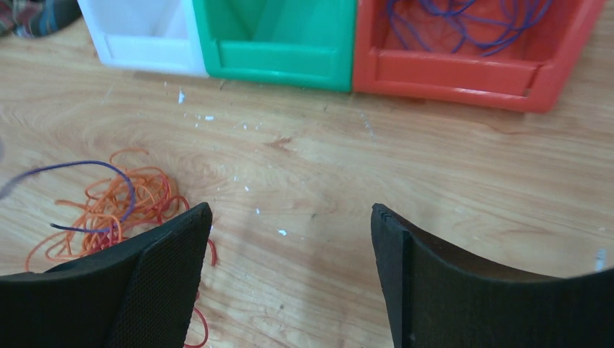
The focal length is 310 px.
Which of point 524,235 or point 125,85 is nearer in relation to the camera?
point 524,235

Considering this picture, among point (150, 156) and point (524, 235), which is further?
point (150, 156)

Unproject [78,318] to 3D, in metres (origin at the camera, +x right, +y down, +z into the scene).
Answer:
(-0.045, 0.029, 0.061)

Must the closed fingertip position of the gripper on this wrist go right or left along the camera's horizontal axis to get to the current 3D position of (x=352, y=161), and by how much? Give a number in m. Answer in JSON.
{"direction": "right", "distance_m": 0.042}

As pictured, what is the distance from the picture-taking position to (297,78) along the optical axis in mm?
228

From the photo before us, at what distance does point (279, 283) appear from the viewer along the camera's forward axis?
0.714 ft

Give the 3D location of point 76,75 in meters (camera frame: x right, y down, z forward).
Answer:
(-0.256, -0.109, 0.346)

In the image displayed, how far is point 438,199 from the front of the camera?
208 millimetres

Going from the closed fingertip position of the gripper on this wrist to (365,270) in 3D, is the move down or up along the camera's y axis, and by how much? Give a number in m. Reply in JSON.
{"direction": "down", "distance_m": 0.046}

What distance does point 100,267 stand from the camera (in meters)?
0.074

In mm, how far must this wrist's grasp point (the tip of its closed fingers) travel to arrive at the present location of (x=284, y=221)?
84

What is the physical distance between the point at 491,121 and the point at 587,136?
56mm

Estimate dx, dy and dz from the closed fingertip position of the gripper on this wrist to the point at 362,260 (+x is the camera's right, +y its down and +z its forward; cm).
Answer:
(4.5, 4.0, 5.9)

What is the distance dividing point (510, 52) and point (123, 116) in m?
0.341

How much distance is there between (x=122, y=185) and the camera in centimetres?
27.8

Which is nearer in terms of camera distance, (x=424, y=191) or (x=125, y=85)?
(x=424, y=191)

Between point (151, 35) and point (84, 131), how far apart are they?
12.2 centimetres

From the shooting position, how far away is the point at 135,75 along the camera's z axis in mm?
321

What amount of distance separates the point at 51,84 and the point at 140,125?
0.501 ft

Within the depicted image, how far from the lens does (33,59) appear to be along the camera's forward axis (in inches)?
14.73

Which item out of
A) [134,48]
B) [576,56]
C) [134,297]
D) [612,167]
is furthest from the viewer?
[134,48]

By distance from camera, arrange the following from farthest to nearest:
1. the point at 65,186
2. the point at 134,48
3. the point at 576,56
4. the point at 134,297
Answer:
the point at 65,186 > the point at 134,48 > the point at 576,56 > the point at 134,297

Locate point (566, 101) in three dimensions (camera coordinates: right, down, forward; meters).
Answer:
(0.176, -0.047, 0.207)

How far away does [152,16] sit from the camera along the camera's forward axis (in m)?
0.324

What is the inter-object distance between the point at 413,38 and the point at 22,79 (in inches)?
17.28

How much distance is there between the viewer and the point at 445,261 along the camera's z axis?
0.080m

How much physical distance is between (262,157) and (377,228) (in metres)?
0.138
